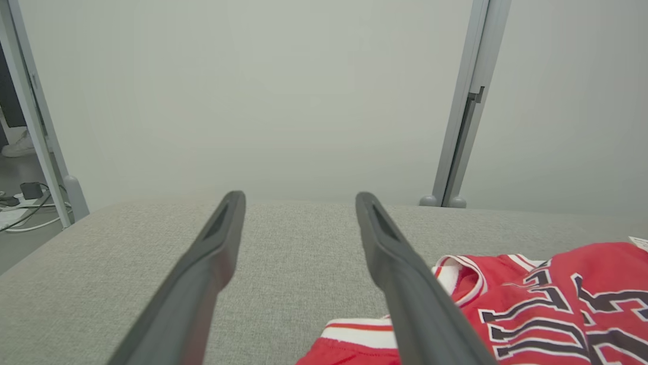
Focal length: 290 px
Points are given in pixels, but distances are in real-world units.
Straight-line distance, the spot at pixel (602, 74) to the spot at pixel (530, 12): 20.9 cm.
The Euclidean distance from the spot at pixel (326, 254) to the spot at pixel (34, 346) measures 26.4 cm.
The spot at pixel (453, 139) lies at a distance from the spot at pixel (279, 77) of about 42.5 cm.
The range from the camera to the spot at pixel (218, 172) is 75.4 cm.
